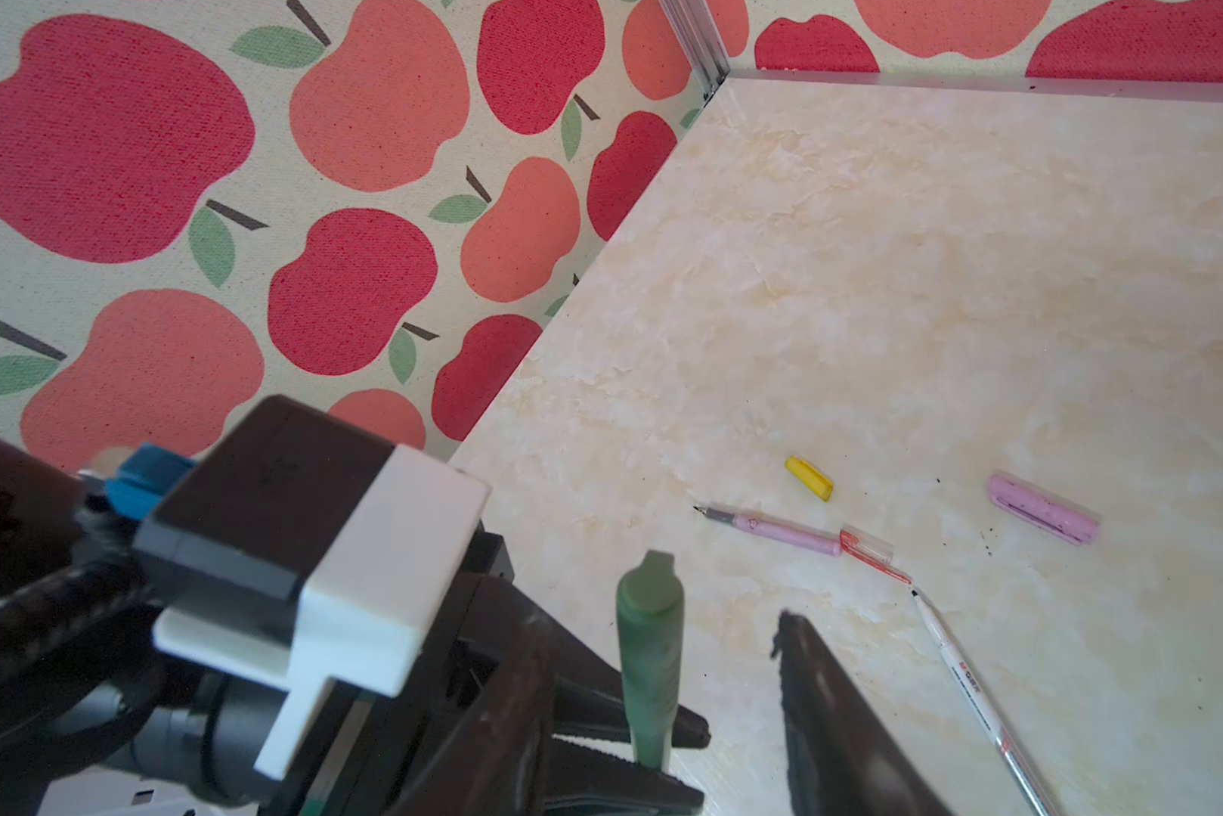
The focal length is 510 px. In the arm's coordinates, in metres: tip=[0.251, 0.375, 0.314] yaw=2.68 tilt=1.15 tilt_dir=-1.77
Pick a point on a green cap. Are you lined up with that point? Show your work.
Green cap: at (649, 588)
Where the gripper would land if lowered straight down: (659, 642)
Error right in the image: about 0.005 m
Error up in the image: about 0.006 m
Image right, in the arm's axes = (cos(yaw), sin(yaw)) = (cos(2.68), sin(2.68)) = (-0.895, 0.445)
Image up, in the arm's axes = (-sin(yaw), cos(yaw)) = (-0.445, -0.895)
Move = error right * image right + error up * image up = 0.005 * (-0.895, 0.445) + 0.006 * (-0.445, -0.895) = (-0.007, -0.003) m
Goal = tip + move = (0.251, 0.375) + (-0.007, -0.003) = (0.244, 0.372) m
Distance to move = sqrt((-0.007)^2 + (-0.003)^2) = 0.008 m
Lined up (within 0.02 m)? 0.008 < 0.02, so yes
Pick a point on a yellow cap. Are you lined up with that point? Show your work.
Yellow cap: at (800, 468)
Where the gripper would land if lowered straight down: (659, 642)
Error right in the image: about -0.036 m (measured parallel to the ground, though from here the point appears right of the landing spot)
Error up in the image: about 0.146 m
Image right, in the arm's axes = (cos(yaw), sin(yaw)) = (cos(2.68), sin(2.68)) = (-0.895, 0.445)
Image up, in the arm's axes = (-sin(yaw), cos(yaw)) = (-0.445, -0.895)
Move = error right * image right + error up * image up = -0.036 * (-0.895, 0.445) + 0.146 * (-0.445, -0.895) = (-0.033, -0.147) m
Goal = tip + move = (0.251, 0.375) + (-0.033, -0.147) = (0.218, 0.228) m
Distance to move = sqrt((-0.033)^2 + (-0.147)^2) = 0.151 m
Lined up (within 0.02 m)? 0.151 >= 0.02, so no
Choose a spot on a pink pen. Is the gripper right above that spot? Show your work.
Pink pen: at (750, 522)
Where the gripper would land if lowered straight down: (659, 642)
Error right in the image: about -0.082 m (measured parallel to the ground, though from here the point appears right of the landing spot)
Error up in the image: about 0.114 m
Image right, in the arm's axes = (cos(yaw), sin(yaw)) = (cos(2.68), sin(2.68)) = (-0.895, 0.445)
Image up, in the arm's axes = (-sin(yaw), cos(yaw)) = (-0.445, -0.895)
Move = error right * image right + error up * image up = -0.082 * (-0.895, 0.445) + 0.114 * (-0.445, -0.895) = (0.023, -0.139) m
Goal = tip + move = (0.251, 0.375) + (0.023, -0.139) = (0.274, 0.236) m
Distance to move = sqrt(0.023^2 + (-0.139)^2) = 0.141 m
Lined up (within 0.02 m)? 0.141 >= 0.02, so no
